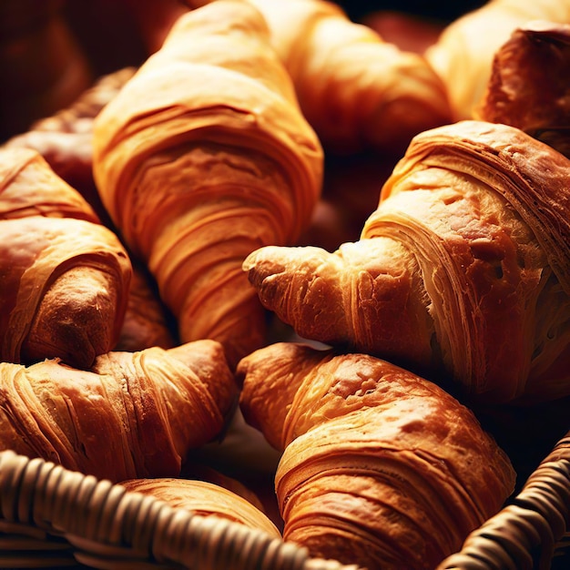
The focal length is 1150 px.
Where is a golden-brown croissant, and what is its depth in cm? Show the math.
Pixel: (204, 501)
Opposite edges: (122, 481), (277, 528)
Apparent size = √((277 − 122)² + (528 − 481)²) = 162 px
Actual size ≈ 7.0 cm
Distance from the camera = focal length × actual size / apparent size = 1150 × 7.0 / 162 = 49.7 cm
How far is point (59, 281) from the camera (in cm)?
53.2
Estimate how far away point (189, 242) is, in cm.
59.6
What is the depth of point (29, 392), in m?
0.491
